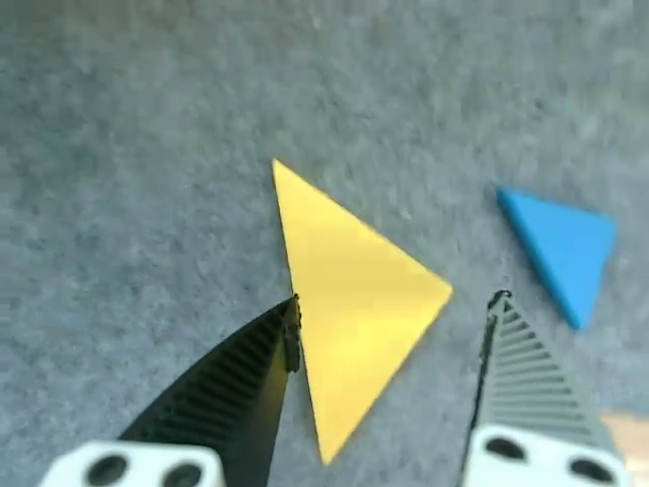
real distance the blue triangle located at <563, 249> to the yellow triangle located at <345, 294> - 6.8 cm.
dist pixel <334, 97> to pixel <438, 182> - 4.4 cm.
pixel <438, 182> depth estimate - 14.9 cm.
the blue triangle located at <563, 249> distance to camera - 13.8 cm.
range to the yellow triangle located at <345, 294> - 15.2 cm.
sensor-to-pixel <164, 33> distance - 15.4 cm.
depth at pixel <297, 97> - 15.1 cm.
